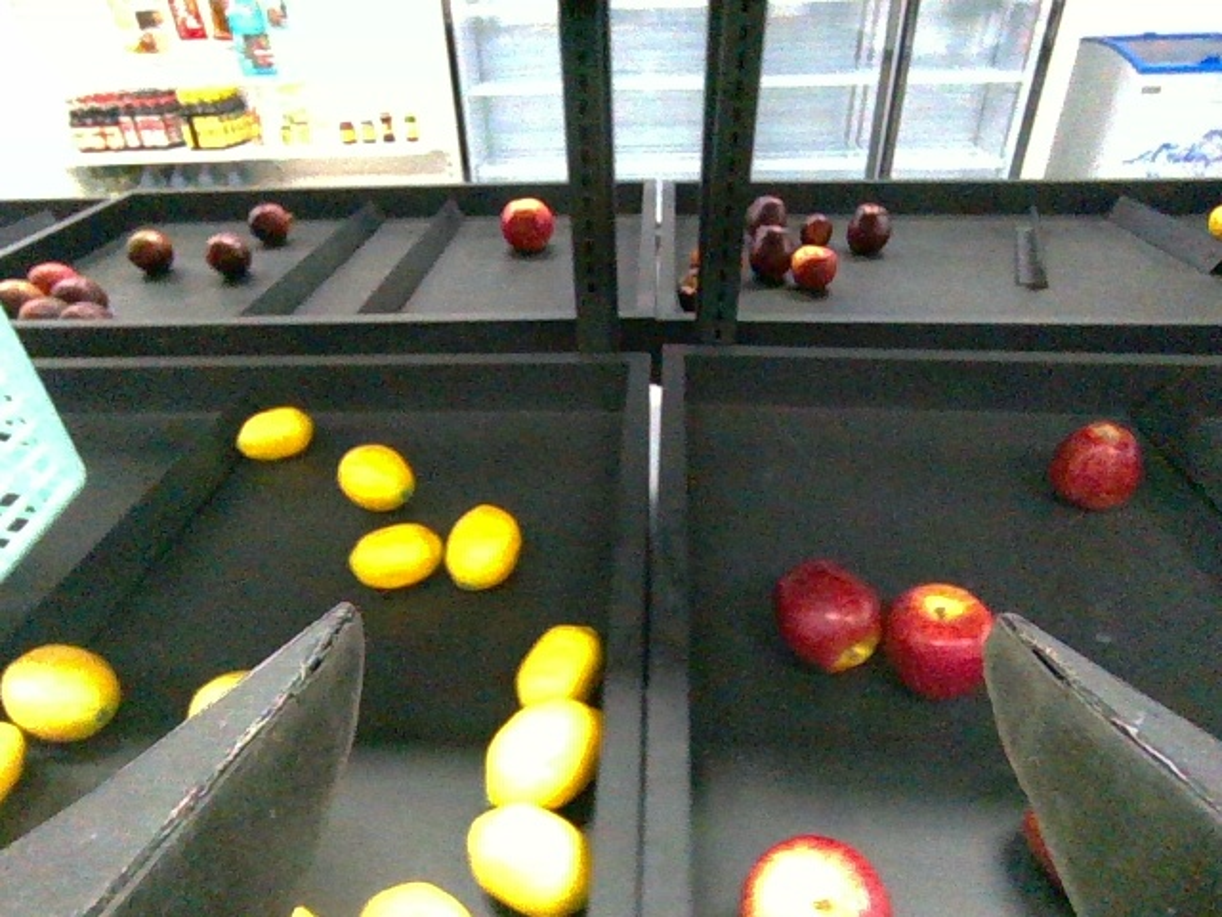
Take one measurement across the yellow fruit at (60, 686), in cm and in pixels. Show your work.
Real size ≈ 7.0 cm
Edges: (60, 644), (60, 740)
Apparent size = 740 − 644 = 96 px
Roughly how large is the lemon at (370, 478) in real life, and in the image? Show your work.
Real size ≈ 7.6 cm
Edges: (338, 478), (413, 478)
Apparent size = 413 − 338 = 75 px
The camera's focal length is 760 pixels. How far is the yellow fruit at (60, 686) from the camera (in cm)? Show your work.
Distance = focal length × real size / apparent size = 760 × 7.0 / 96 = 55.4 cm
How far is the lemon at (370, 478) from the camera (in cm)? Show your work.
Distance = focal length × real size / apparent size = 760 × 7.6 / 75 = 77.0 cm
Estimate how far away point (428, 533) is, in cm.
73.4
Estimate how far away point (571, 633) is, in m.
0.61
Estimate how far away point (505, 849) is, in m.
0.45
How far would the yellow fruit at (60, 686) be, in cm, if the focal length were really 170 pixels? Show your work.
Distance = focal length × real size / apparent size = 170 × 7.0 / 96 = 12.4 cm
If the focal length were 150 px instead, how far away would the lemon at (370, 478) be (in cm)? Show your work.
Distance = focal length × real size / apparent size = 150 × 7.6 / 75 = 15.2 cm
